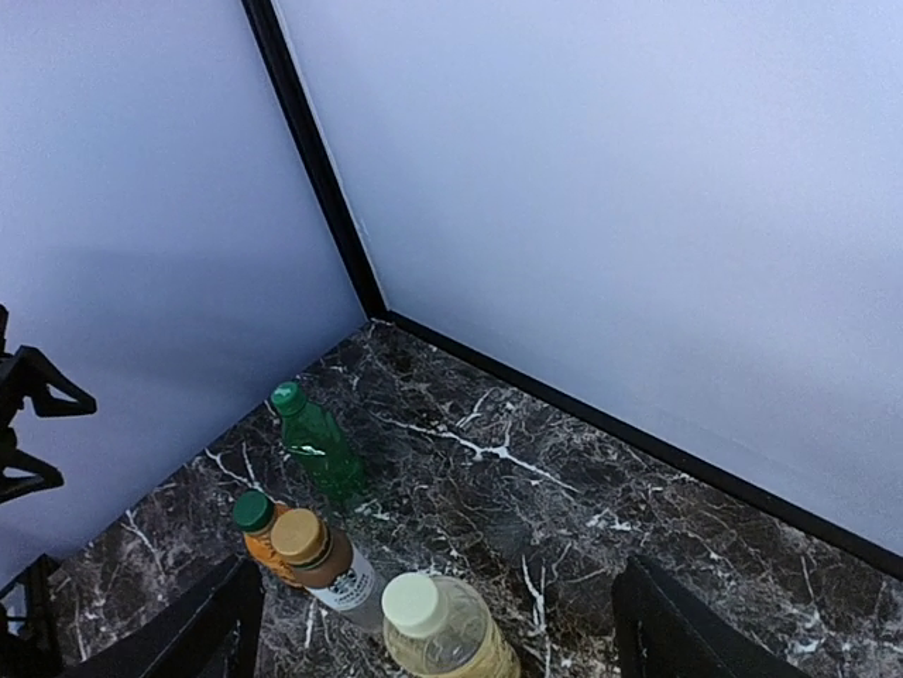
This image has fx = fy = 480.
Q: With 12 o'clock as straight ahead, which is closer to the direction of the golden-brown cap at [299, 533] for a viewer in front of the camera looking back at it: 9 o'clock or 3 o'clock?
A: 3 o'clock.
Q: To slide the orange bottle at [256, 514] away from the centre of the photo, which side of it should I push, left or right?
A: Right.
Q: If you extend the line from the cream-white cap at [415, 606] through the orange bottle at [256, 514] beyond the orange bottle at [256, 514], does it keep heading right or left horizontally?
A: Left.
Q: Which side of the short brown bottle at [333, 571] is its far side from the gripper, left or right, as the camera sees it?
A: Left.
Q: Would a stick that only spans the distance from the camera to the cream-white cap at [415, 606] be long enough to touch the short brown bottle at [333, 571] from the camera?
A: No.
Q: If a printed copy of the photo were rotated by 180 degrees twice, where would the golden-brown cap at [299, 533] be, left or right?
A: Left.
